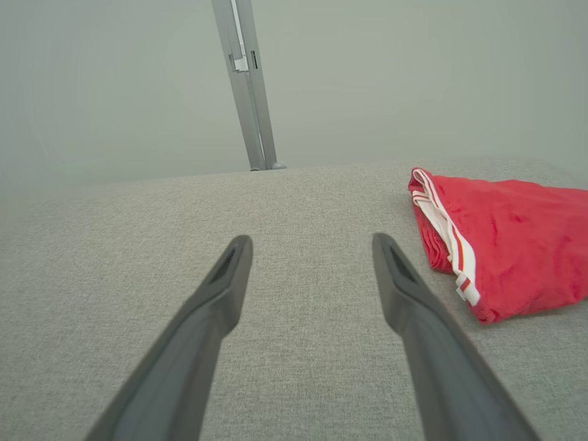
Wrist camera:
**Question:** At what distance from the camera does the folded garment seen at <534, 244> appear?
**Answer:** 9.1 in

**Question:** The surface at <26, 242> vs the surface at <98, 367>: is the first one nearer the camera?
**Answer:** nope

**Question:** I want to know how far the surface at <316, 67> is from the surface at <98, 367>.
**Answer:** 23.4 in

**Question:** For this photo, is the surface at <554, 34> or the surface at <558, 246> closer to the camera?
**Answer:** the surface at <558, 246>

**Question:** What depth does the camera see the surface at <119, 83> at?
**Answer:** 25.1 in

